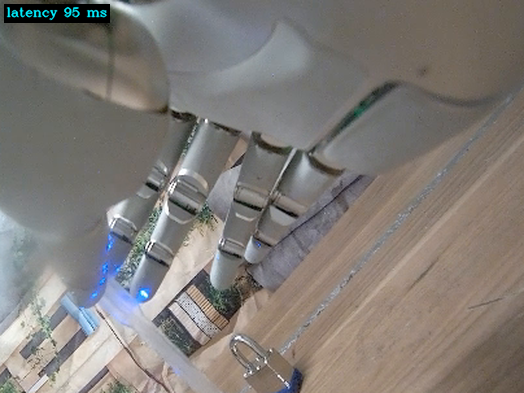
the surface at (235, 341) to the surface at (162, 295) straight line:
16 in
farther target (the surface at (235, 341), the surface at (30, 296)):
The surface at (30, 296)
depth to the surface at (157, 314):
26 in
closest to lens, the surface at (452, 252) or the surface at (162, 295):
The surface at (452, 252)
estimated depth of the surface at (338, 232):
23 in
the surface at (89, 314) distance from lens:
26 in
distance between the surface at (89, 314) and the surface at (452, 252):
30 in
